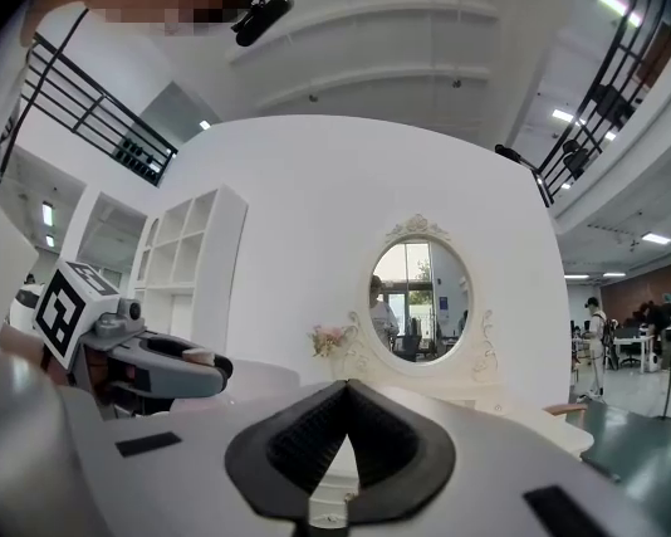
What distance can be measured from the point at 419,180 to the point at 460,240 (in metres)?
0.408

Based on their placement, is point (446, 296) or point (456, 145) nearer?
point (446, 296)

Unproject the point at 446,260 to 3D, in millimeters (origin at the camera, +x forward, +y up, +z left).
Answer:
(809, 43, -520)

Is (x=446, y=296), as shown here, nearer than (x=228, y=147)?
Yes

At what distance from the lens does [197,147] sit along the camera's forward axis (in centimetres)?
201.4

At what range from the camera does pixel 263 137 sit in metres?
1.540

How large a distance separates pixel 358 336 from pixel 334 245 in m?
0.458

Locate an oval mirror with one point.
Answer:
(420, 297)

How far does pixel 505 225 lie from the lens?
0.748 meters

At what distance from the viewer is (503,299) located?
2.144ft

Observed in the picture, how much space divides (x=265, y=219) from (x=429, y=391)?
1291 mm

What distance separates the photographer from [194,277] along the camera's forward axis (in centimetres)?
100.9

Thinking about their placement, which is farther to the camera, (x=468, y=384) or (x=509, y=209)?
(x=509, y=209)

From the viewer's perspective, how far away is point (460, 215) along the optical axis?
2.706 ft

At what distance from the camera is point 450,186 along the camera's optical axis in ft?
2.916

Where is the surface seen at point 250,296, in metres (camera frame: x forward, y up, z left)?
(1.049, -0.153, 0.492)

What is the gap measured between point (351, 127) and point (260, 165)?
29.32 inches

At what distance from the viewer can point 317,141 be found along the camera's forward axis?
1.285 m
